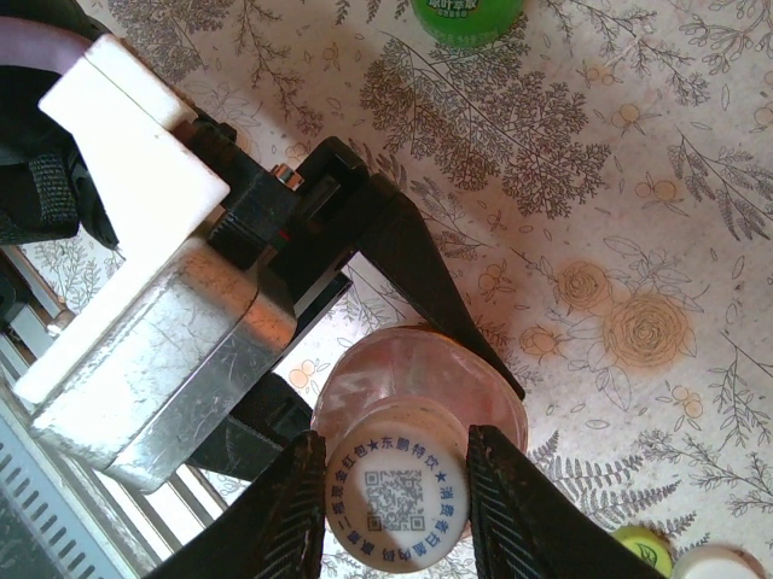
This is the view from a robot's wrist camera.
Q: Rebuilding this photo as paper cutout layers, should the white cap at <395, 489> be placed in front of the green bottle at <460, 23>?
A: yes
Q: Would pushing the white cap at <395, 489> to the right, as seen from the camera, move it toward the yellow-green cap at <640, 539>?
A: yes
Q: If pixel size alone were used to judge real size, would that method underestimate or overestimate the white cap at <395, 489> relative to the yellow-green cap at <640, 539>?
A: overestimate
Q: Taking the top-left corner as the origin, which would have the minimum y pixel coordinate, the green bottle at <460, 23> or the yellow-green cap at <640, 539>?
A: the green bottle
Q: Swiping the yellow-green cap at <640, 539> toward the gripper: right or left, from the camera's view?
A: left
